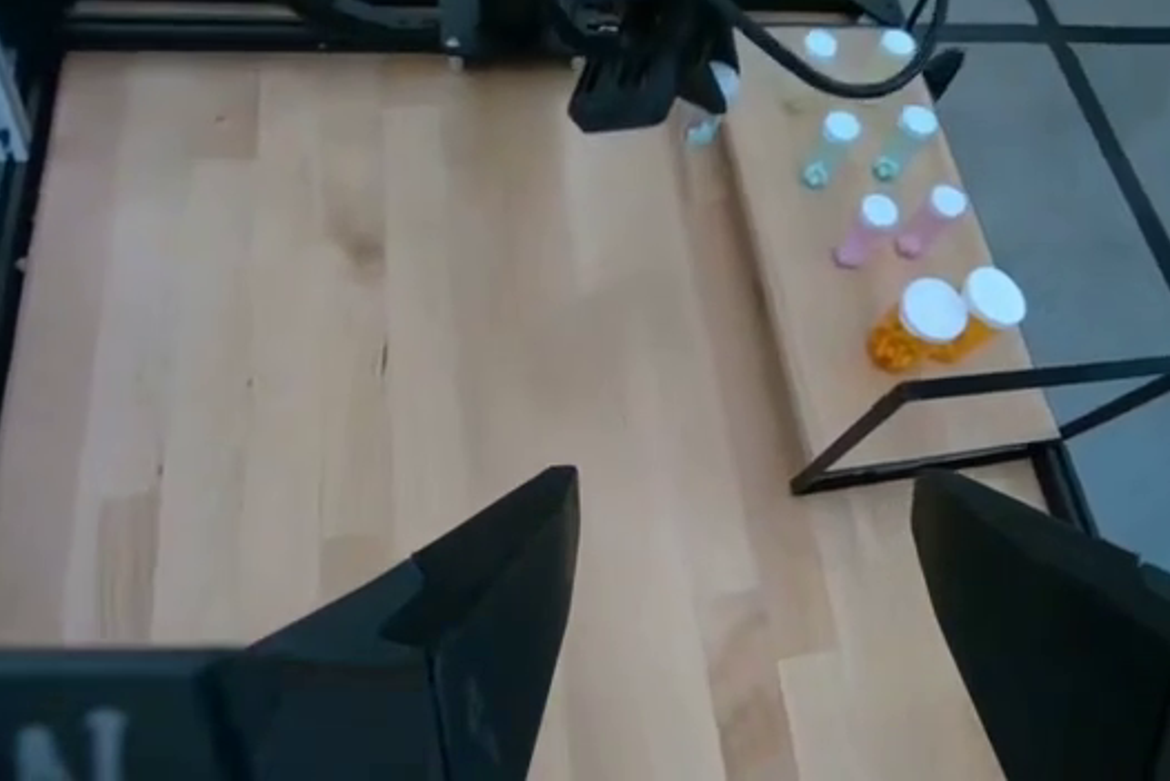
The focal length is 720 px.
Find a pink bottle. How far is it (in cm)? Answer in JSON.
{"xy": [942, 212], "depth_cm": 51.6}
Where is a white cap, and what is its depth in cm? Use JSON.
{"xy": [995, 301], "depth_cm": 47.9}
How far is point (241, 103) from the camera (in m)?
0.572
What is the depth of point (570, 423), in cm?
51.7
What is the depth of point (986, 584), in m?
0.082
